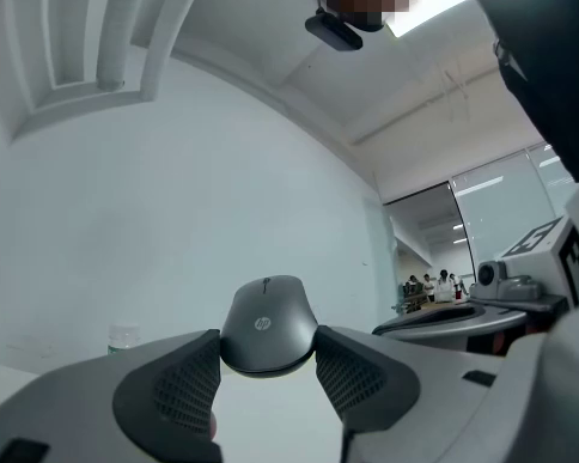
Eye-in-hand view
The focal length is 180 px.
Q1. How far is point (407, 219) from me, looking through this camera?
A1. 379 cm

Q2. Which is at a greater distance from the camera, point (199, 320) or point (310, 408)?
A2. point (199, 320)

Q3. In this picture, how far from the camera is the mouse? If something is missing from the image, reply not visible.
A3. 9 cm

